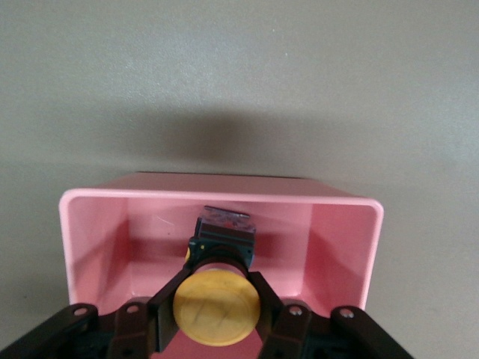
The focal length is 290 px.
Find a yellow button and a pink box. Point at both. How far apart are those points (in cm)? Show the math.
Yellow button: pixel (215, 302), depth ≈ 12.3 cm
Pink box: pixel (129, 226), depth ≈ 19.8 cm
Difference across the image ≈ 6.9 cm
Depth difference = 19.8 − 12.3 = 7.5 cm
Total distance = √(difference across the image² + depth difference²) = √(6.9² + 7.5²) = 10.2 cm
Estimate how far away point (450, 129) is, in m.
0.212
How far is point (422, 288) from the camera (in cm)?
24.1
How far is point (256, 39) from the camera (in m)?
0.183
